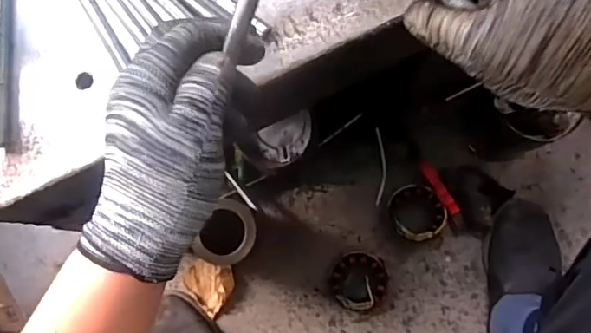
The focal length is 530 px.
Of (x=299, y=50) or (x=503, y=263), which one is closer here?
(x=299, y=50)

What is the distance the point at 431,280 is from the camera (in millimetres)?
811

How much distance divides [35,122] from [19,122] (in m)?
0.01

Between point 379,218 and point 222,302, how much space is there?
0.895 ft

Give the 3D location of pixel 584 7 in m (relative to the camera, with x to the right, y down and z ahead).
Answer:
(0.137, -0.075, 0.251)

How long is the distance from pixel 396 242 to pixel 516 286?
7.05 inches

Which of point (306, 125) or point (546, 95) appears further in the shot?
point (306, 125)

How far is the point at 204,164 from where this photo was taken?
27.5 centimetres

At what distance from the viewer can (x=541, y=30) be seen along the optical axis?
253 millimetres

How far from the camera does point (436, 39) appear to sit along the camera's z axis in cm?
29.0

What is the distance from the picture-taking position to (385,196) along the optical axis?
827mm

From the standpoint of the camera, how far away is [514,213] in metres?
0.79

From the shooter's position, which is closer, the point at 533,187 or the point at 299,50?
the point at 299,50

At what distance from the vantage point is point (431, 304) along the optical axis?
807 mm

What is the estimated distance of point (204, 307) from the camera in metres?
0.81

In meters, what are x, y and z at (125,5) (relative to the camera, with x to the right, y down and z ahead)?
(-0.133, -0.126, 0.414)

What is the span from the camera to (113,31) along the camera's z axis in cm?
41.5

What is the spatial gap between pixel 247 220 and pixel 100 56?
1.109ft

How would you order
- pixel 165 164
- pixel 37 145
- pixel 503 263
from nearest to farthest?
pixel 165 164 → pixel 37 145 → pixel 503 263

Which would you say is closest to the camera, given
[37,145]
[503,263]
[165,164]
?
[165,164]

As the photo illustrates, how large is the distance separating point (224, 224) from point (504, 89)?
479mm

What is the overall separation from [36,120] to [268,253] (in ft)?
1.56

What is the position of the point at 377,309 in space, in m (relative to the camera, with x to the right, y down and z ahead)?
(0.123, 0.215, 0.799)
